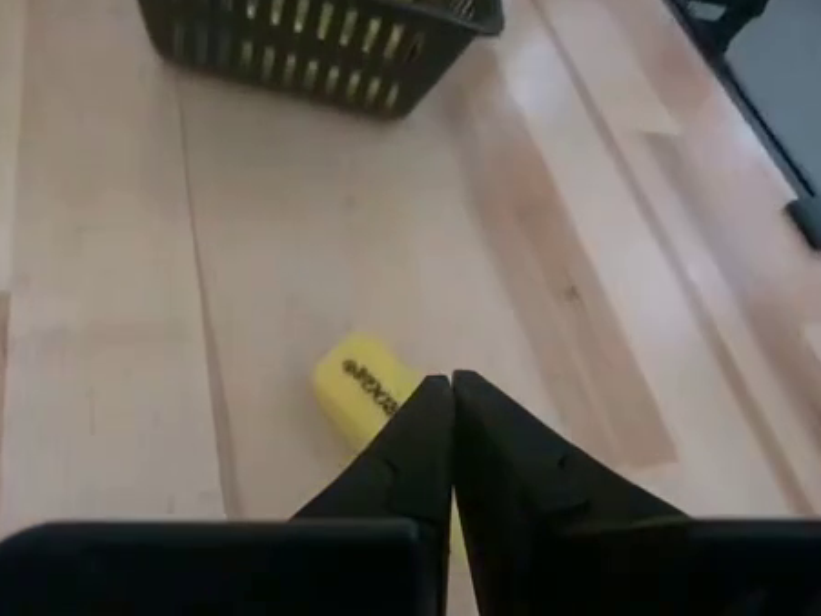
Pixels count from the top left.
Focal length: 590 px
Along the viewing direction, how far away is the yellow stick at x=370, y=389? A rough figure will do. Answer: 0.14 m
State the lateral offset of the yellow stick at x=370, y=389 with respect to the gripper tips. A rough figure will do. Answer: 0.02 m left
